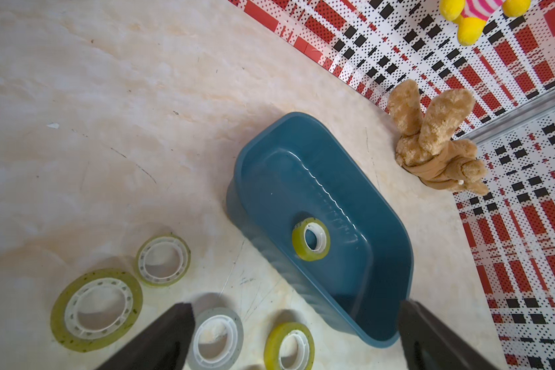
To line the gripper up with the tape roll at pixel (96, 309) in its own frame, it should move 144 millimeters left and 59 millimeters down.
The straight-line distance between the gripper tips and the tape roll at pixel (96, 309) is 162 millimeters.
